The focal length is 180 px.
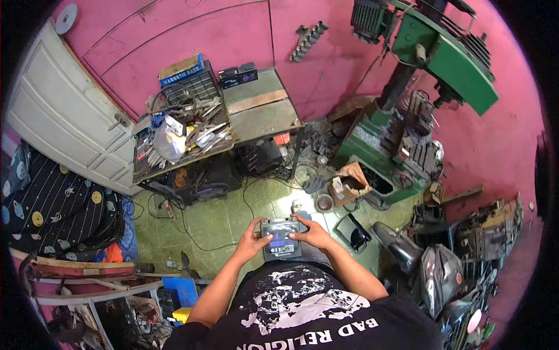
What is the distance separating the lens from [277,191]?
1.56 m

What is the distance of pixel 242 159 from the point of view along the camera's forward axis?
5.277 ft

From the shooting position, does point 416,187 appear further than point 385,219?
No

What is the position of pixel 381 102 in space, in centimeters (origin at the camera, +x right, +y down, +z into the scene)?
(62.9, -43.1, 85.5)

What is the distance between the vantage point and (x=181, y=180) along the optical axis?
4.041 feet

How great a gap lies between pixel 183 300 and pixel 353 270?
100.3cm

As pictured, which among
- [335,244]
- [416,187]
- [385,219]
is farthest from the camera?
[385,219]

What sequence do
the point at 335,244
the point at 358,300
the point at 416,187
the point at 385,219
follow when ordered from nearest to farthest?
the point at 358,300, the point at 335,244, the point at 416,187, the point at 385,219

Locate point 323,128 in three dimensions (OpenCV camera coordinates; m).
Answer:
(0.454, -0.439, 1.592)

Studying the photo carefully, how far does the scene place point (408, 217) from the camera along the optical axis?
1367 millimetres

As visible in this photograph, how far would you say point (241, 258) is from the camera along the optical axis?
1.488 ft

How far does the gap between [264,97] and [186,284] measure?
1.25 m

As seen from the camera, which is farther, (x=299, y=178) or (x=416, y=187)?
(x=299, y=178)

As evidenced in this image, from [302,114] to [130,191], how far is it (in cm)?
194.0

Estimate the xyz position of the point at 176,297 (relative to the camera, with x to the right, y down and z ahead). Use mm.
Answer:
(-605, 752, 793)

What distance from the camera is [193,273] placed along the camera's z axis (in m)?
1.35

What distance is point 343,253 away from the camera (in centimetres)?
43.4

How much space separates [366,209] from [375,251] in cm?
39.3

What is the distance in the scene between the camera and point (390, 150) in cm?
103.5

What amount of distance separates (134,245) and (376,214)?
98.28 inches

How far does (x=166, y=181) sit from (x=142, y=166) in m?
0.53

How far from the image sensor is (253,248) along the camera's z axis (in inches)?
18.70

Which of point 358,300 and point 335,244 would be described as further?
point 335,244
